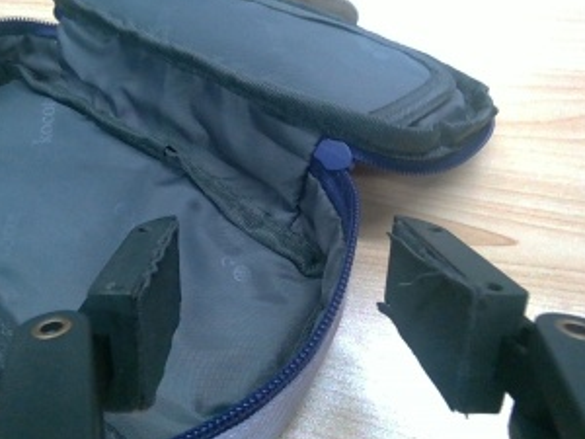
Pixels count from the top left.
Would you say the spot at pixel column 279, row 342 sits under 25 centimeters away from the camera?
yes
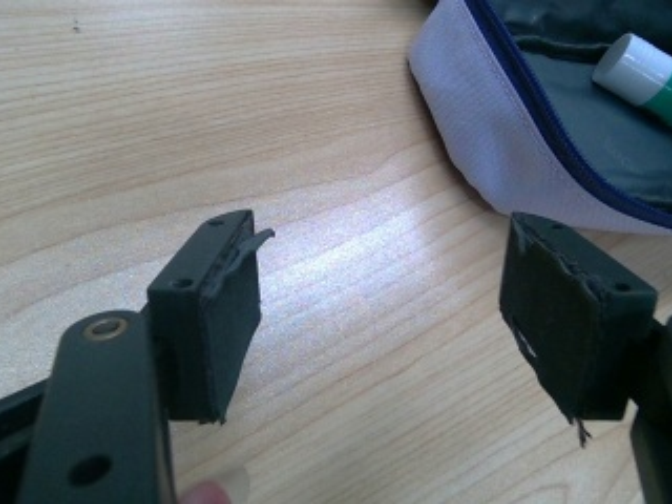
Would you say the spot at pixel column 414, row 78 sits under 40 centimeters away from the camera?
yes
